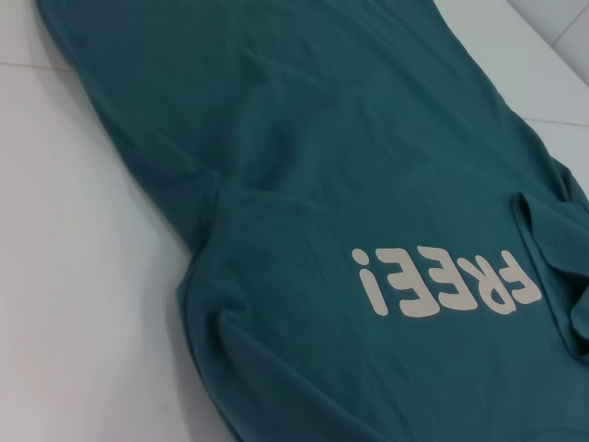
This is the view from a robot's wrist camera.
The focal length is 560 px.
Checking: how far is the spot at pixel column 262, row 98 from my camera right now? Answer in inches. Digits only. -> 17.0
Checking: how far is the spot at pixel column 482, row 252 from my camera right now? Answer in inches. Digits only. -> 17.1
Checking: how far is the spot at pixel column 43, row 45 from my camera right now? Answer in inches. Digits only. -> 14.3
